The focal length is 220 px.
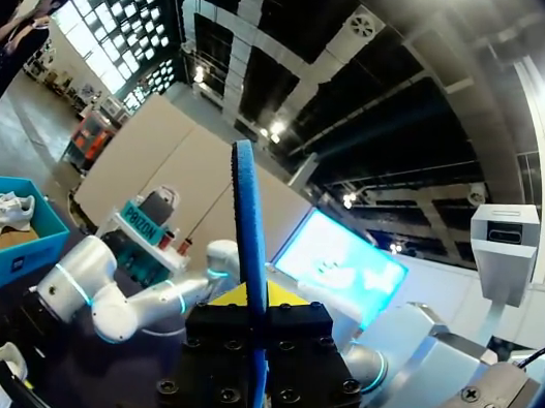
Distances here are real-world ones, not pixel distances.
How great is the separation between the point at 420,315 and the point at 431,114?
4635 millimetres

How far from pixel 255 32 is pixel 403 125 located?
3942 mm

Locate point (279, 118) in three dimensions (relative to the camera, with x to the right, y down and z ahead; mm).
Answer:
(242, -2635, 6381)

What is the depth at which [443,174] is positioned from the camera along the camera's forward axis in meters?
4.147

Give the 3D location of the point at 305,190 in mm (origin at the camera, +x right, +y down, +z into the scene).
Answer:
(1239, -498, 8127)

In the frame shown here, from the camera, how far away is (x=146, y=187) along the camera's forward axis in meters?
2.051

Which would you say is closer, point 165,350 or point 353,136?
point 165,350

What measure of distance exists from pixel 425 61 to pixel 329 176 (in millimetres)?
5200

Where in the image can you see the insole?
[247,225]

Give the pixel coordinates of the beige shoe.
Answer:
[9, 215]

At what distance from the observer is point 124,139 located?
2058 mm

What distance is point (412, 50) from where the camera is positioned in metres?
2.549

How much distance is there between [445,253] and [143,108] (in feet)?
30.889

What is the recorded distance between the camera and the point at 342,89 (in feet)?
14.263

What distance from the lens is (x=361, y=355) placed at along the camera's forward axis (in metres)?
0.343

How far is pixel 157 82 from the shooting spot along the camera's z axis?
6.158 metres

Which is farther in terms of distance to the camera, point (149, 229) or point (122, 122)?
point (122, 122)

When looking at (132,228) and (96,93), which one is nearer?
(132,228)

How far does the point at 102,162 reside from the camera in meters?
1.978
